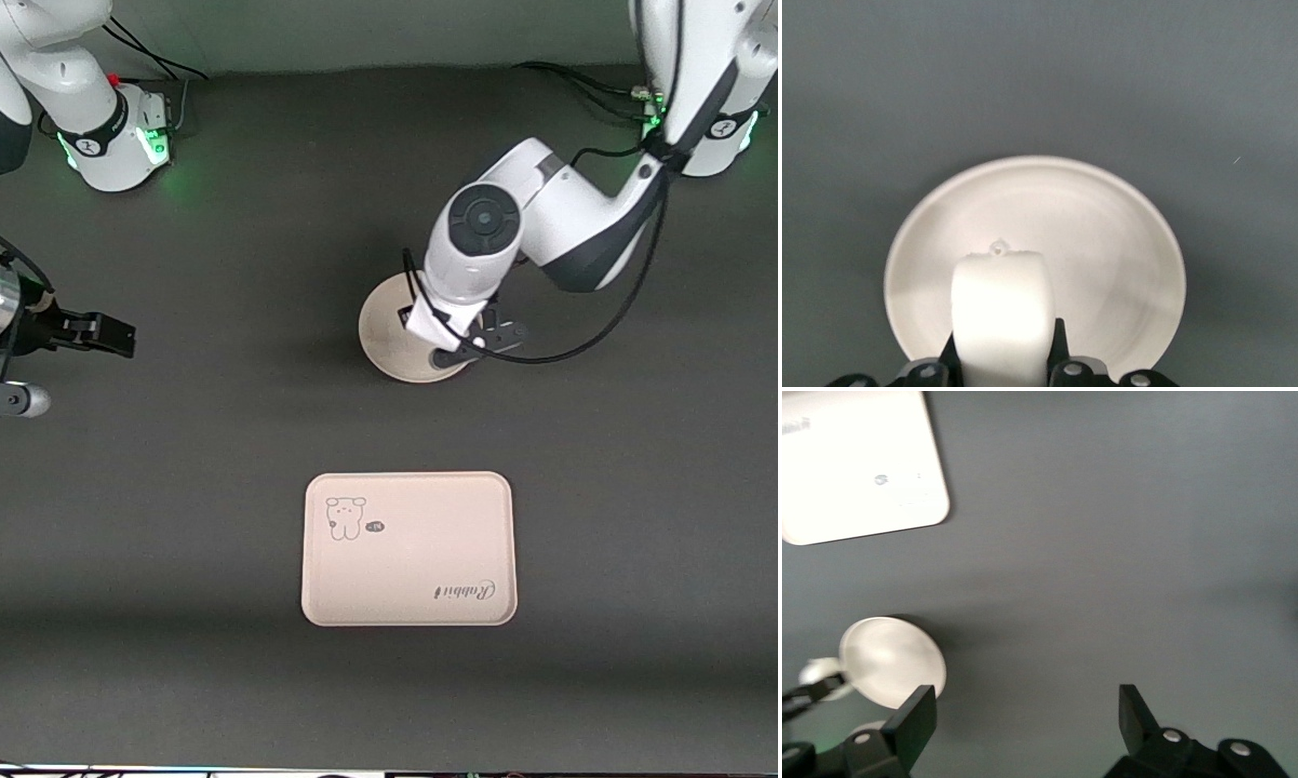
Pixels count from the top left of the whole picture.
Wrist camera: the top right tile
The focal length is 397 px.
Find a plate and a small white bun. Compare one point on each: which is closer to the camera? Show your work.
Plate: at (1114, 256), depth ~ 27.4 cm
Small white bun: at (1000, 323), depth ~ 13.1 cm
Depths: 13.1 < 27.4
Answer: small white bun
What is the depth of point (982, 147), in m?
0.256
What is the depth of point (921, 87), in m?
0.242
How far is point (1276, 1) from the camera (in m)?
0.229
